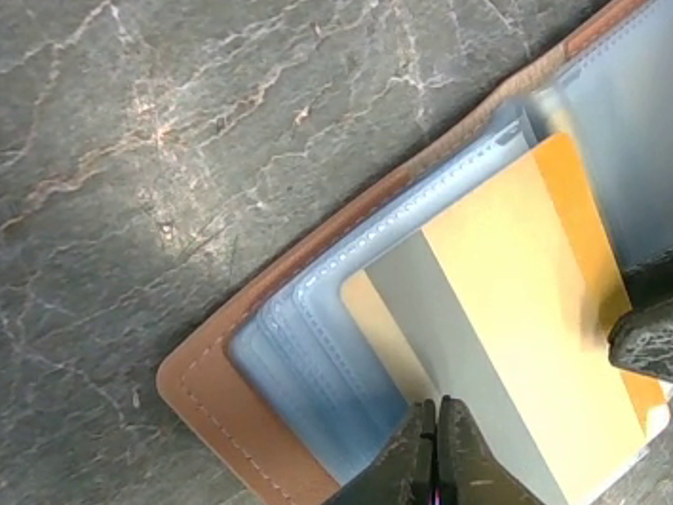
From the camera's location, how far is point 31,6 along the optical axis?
4.27 inches

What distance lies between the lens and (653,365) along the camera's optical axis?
0.150 meters

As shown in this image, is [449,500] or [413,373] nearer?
[449,500]

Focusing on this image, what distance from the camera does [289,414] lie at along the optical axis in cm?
13.7

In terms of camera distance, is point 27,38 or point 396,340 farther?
point 396,340

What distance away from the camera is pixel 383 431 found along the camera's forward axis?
144mm

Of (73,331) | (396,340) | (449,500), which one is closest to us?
(449,500)

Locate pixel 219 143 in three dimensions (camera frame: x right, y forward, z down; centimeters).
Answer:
(-1.8, 12.4, -1.7)

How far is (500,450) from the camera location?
0.155 m

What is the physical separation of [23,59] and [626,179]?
4.73 inches

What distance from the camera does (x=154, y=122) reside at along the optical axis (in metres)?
0.119

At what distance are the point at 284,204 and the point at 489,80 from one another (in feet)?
0.160

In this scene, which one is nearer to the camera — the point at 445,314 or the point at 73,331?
the point at 73,331

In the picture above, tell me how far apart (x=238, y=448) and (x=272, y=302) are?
0.028 meters

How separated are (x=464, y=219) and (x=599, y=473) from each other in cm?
7.6

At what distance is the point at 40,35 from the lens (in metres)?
0.110

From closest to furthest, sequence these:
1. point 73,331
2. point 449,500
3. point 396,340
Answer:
point 449,500
point 73,331
point 396,340

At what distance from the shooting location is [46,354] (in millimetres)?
119

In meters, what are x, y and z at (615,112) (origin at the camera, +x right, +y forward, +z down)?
(0.060, 0.157, -0.030)

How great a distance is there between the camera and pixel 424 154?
142 mm

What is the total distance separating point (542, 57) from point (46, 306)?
103 millimetres

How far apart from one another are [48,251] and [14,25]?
0.101 ft

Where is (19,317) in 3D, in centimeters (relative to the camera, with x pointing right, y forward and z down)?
(-4.6, 11.6, 1.0)
